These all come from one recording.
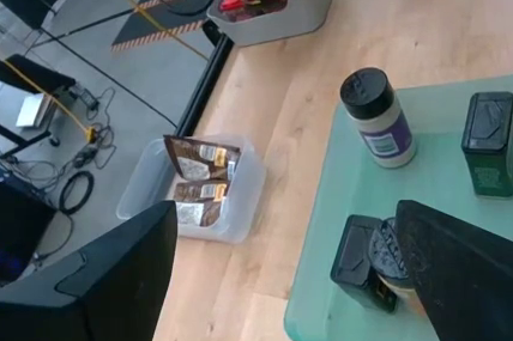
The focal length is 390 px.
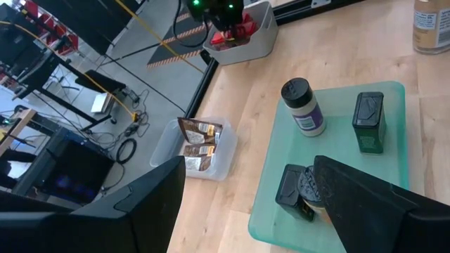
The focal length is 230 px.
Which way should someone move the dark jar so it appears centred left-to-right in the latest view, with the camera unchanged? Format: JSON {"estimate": "left"}
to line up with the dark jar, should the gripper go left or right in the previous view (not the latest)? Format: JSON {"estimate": "right"}
